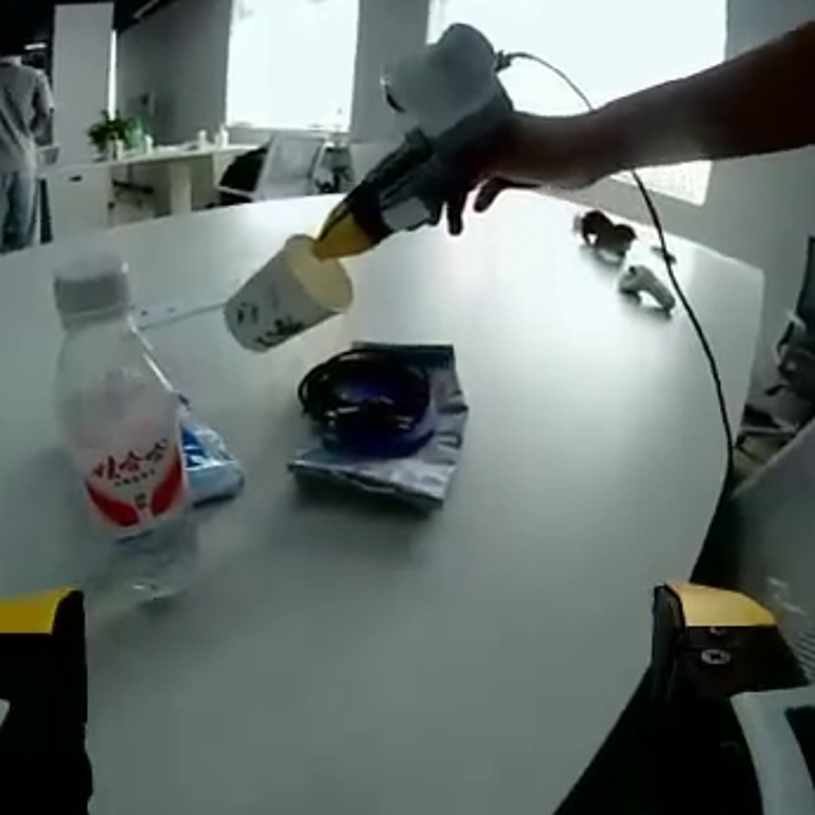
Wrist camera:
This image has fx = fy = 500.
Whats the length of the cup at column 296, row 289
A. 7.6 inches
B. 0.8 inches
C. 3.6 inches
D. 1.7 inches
C.
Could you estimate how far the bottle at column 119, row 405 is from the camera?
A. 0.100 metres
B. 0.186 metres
B.
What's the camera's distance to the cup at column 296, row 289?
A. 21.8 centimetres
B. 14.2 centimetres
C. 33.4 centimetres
C.
